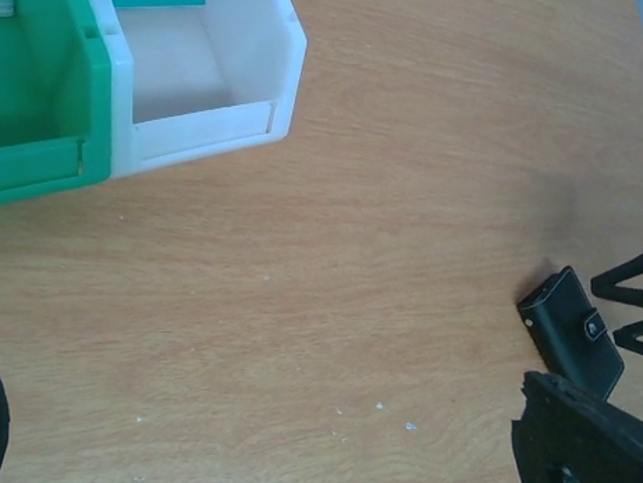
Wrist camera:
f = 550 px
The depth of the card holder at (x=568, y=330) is 452 mm.
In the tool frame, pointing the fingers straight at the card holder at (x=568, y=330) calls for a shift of 256 mm to the right and 217 mm down.
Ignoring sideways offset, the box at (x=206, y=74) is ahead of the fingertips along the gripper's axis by 297 mm.
